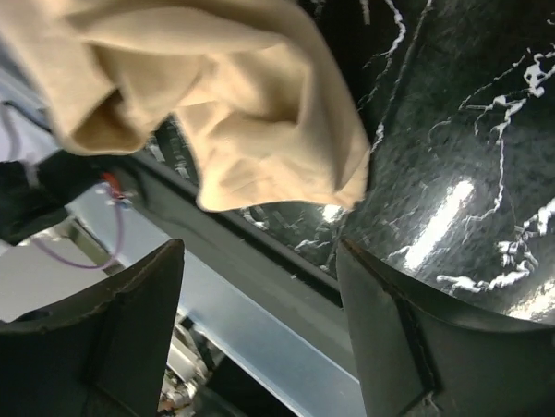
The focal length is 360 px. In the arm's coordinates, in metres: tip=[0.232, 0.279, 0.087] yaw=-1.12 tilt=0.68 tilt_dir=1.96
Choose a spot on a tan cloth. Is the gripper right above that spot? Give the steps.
Tan cloth: at (272, 125)
Where the gripper would land: (320, 183)
Offset right in the picture ≈ -0.016 m
Offset up in the picture ≈ 0.036 m
Picture right, in the arm's axes = (cos(yaw), sin(yaw)) = (cos(-1.12), sin(-1.12)) = (0.436, -0.900)
Picture up, in the arm's axes = (-sin(yaw), cos(yaw)) = (0.900, 0.436)
Move = offset right × picture right + offset up × picture up = -0.016 × (0.436, -0.900) + 0.036 × (0.900, 0.436) = (0.025, 0.030) m
Goal = tip + move = (0.232, 0.279) + (0.025, 0.030) = (0.257, 0.309) m
Length of the move = √(0.025² + 0.030²) = 0.039 m
Lined up (within 0.02 m)? 0.039 ≥ 0.02, so no
